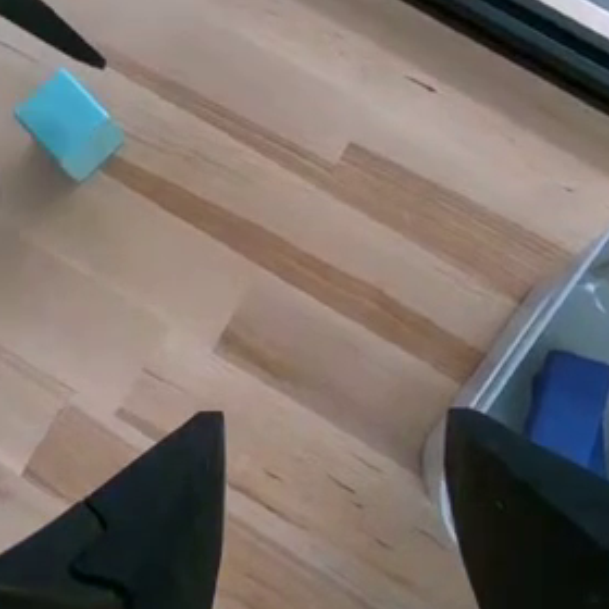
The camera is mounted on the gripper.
**Question:** Let's figure out how wide the small teal block @ x=61, y=116 is.
**Answer:** Width-wise, the small teal block @ x=61, y=116 comes in at 2.9 centimetres.

**Question:** Please estimate the real-world length of the small teal block @ x=61, y=116, taking its longest visible dimension.
**Answer:** Measured end to end, the small teal block @ x=61, y=116 is approximately 4.1 centimetres.

**Question:** How far does the blue-purple block @ x=575, y=379 lie from the point of view of this shot?
**Answer:** The blue-purple block @ x=575, y=379 appears at a camera distance of 28.4 centimetres.

